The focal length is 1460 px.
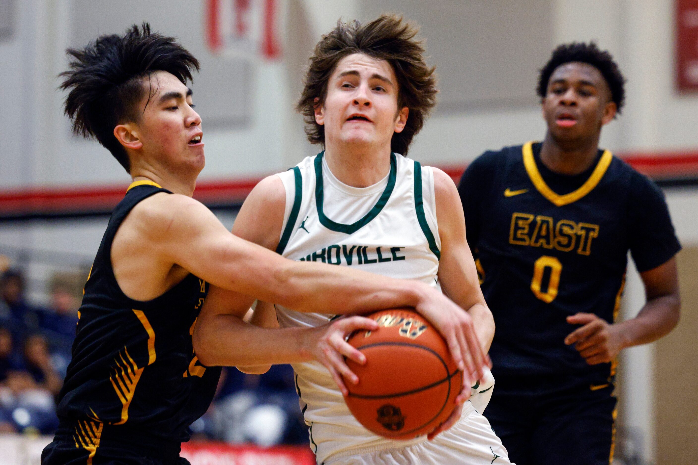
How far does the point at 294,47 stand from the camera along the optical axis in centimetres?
1931

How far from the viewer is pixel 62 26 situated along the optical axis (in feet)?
70.2

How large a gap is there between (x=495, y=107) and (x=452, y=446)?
519 inches

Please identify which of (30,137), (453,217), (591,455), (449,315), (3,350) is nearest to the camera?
(449,315)

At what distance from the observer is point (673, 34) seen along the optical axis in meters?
16.5

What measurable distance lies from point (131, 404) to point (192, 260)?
1.74 ft

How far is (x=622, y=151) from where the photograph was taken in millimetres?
16594

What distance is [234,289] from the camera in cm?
469

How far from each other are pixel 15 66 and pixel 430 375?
18.4m

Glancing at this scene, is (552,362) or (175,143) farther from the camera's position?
(552,362)

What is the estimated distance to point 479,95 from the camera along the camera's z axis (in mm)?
17984

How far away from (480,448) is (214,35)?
12.4m

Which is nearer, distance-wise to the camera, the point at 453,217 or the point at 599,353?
the point at 453,217

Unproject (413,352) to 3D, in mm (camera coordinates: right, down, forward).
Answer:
(188, 353, 4289)

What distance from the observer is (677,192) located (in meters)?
16.2

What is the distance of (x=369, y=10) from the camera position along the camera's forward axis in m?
18.4

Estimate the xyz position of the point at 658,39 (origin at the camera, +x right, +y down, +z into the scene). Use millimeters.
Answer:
(3505, -2182, 16547)

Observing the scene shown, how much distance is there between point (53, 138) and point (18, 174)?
759 mm

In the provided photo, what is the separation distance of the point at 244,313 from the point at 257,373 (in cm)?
70

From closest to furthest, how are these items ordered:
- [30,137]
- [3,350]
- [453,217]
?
[453,217], [3,350], [30,137]

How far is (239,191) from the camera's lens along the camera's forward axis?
19.8 meters

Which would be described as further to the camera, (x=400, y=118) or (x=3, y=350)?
(x=3, y=350)

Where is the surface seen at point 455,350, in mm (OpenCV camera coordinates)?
(315, 349, 4332)
